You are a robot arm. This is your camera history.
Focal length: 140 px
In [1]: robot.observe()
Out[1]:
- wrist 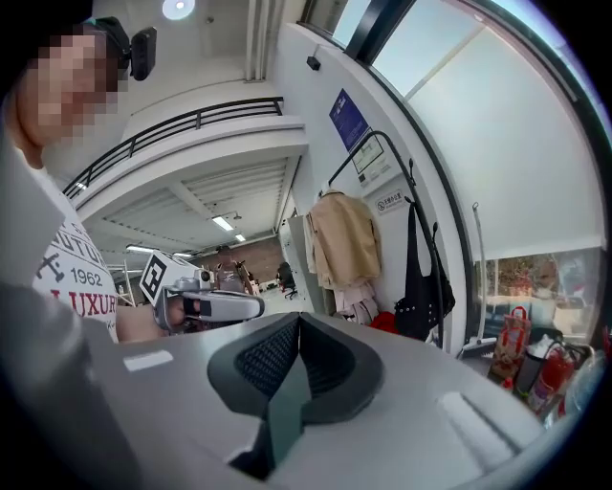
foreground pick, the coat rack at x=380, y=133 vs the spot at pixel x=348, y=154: the coat rack at x=380, y=133
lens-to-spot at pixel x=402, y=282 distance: 38 inches
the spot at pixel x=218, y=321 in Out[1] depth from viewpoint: 6 inches
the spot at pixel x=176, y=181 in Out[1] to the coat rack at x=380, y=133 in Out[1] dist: 90 inches
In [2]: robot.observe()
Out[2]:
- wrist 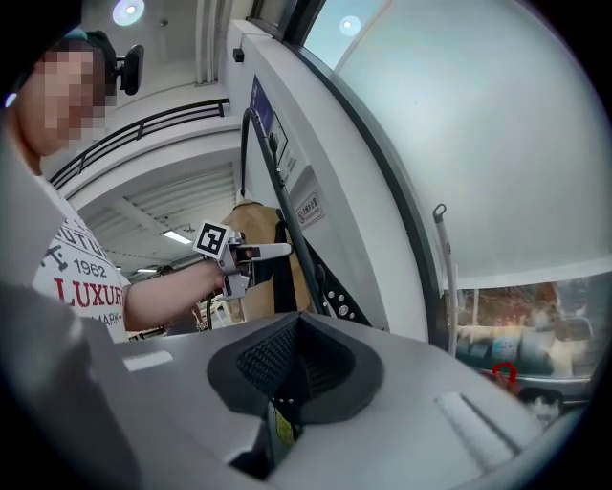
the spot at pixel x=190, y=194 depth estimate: 86 inches
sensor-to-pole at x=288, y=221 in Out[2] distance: 11 inches
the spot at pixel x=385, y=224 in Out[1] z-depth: 40 inches
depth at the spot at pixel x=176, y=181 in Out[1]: 59 inches
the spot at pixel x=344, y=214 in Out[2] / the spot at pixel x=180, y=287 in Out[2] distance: 18 inches
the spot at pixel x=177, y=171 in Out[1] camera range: 52 inches
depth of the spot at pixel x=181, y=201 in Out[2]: 88 inches
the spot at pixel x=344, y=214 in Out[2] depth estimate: 17 inches
